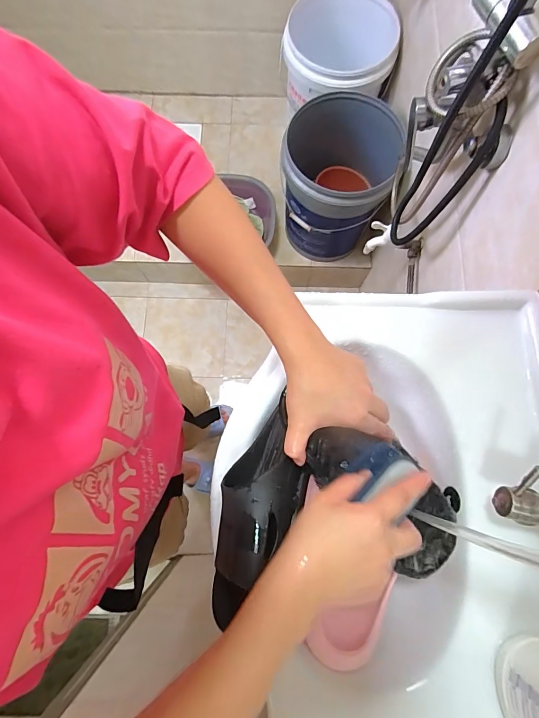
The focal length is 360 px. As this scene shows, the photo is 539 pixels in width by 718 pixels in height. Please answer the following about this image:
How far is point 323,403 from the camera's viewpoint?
0.313 m

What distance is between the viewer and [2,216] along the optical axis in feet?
0.584

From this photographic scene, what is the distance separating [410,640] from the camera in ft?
1.270

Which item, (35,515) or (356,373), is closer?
(35,515)

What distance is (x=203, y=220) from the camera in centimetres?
27.3

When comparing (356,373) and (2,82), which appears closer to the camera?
(2,82)

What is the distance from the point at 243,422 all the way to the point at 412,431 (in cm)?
22.7

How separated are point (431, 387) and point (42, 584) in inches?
16.57

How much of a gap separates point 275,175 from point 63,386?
4.274 ft

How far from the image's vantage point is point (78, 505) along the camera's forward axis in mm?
230

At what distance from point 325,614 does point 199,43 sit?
1588mm

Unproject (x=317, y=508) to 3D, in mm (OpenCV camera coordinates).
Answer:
(38, 119, 287)

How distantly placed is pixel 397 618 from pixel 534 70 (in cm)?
69.3

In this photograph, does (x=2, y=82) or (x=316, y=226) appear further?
(x=316, y=226)

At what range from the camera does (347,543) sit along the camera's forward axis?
26.4cm

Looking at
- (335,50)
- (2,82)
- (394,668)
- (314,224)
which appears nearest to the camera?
(2,82)

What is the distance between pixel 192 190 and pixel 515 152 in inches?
19.86

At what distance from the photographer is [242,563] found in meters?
0.316

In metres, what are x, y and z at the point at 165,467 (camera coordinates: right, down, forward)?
(-0.106, 0.111, 0.366)

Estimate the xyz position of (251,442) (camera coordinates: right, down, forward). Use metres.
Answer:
(-0.022, 0.102, 0.438)

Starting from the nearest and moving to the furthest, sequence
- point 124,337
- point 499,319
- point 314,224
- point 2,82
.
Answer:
point 2,82
point 124,337
point 499,319
point 314,224

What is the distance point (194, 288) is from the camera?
134.3 centimetres

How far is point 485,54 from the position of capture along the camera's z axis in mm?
425
